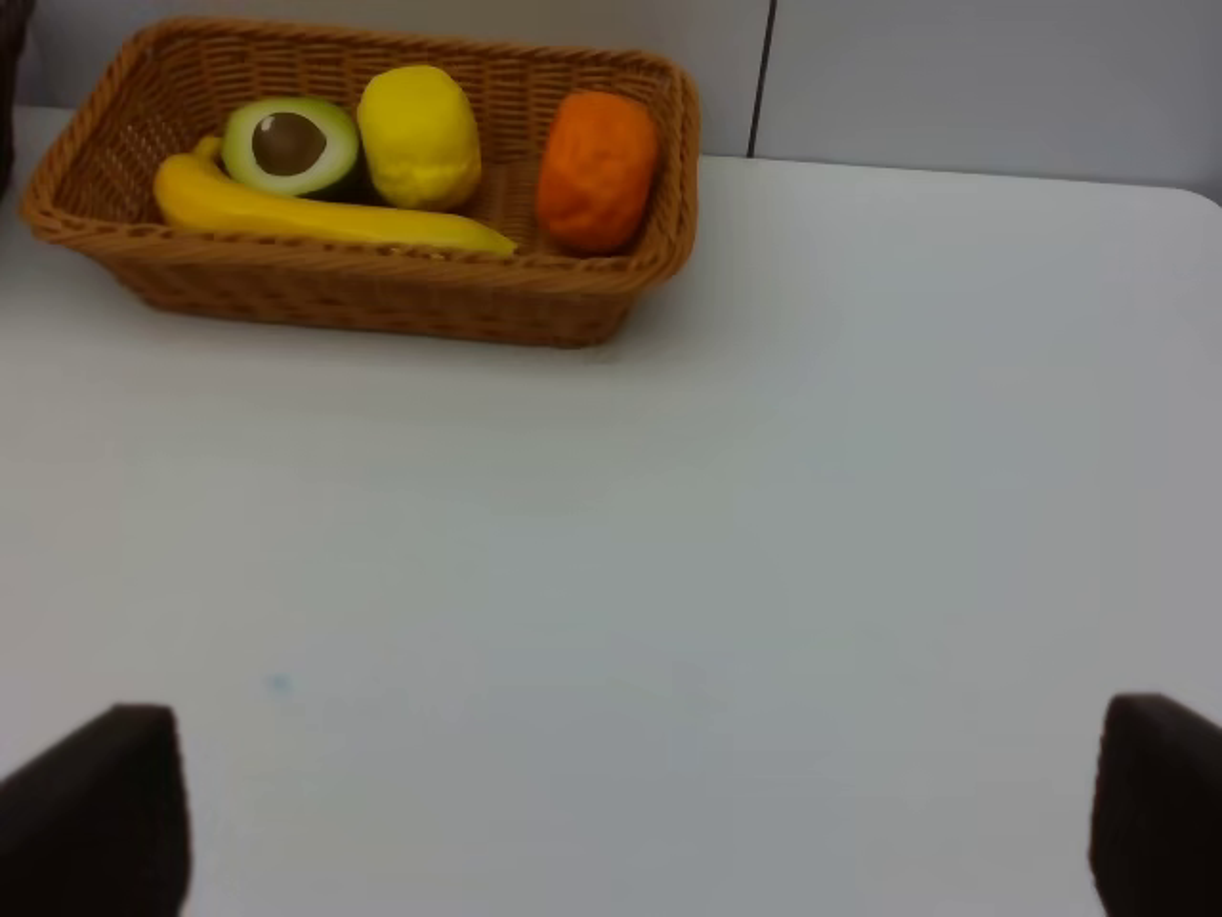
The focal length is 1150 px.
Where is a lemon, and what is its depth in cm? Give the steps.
Position in the image: (413, 115)
Opposite edges: (404, 67), (437, 208)
Span in pixels = sqrt((437 - 404)^2 + (208 - 67)^2) = 145 px
Physical span ≈ 7.3 cm
Depth = focal length * physical span / span in pixels = 1150 * 7.3 / 145 = 57.9 cm
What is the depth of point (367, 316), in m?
0.542
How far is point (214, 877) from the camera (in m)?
0.377
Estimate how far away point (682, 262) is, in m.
0.504
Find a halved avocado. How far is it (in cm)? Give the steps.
Position in the image: (294, 148)
Opposite edges: (222, 148), (359, 148)
Span in pixels = 359 - 222 = 137 px
Physical span ≈ 6.9 cm
Depth = focal length * physical span / span in pixels = 1150 * 6.9 / 137 = 57.9 cm
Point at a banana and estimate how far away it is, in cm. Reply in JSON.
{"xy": [197, 199], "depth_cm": 54.2}
